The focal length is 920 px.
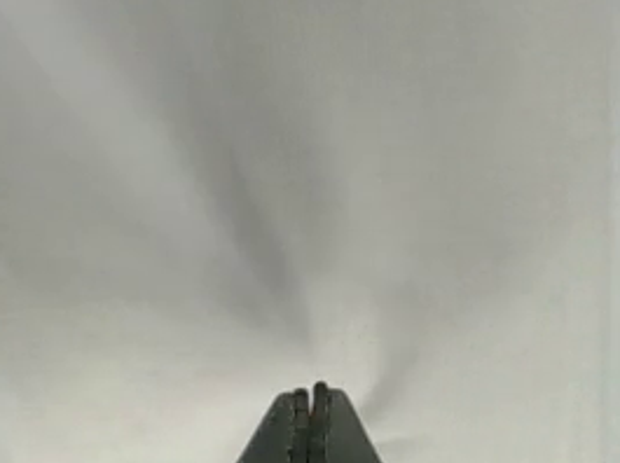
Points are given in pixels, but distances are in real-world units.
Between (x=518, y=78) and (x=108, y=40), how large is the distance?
0.185 feet

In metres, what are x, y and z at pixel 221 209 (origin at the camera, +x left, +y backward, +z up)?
(0.014, -0.146, 0.003)

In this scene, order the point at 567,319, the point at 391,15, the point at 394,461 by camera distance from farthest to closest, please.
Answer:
1. the point at 394,461
2. the point at 567,319
3. the point at 391,15

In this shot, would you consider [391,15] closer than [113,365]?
Yes

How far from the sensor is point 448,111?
13.3 centimetres

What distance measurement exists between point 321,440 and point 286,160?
0.144 ft

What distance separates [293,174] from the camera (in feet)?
0.462

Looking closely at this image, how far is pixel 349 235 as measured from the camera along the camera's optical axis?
0.150 metres

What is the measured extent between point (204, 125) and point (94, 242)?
0.030 meters

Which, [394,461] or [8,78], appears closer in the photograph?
[8,78]

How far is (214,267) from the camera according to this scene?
154 millimetres

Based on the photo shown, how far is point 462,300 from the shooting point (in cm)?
16.0

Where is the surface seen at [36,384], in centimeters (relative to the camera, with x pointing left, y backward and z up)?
(5.3, -17.6, -3.0)

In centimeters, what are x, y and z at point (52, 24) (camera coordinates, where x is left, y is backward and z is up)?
(3.4, -12.3, 2.7)

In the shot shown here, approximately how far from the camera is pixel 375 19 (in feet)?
0.404

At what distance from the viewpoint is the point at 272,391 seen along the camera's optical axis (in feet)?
0.583

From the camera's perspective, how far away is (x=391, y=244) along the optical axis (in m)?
0.151

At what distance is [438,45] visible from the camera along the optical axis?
0.126 meters

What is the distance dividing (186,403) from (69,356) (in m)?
0.025

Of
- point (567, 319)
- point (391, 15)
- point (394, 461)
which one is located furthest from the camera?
point (394, 461)

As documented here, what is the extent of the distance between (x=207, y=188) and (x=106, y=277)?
0.027m

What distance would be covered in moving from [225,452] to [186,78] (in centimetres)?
9.3
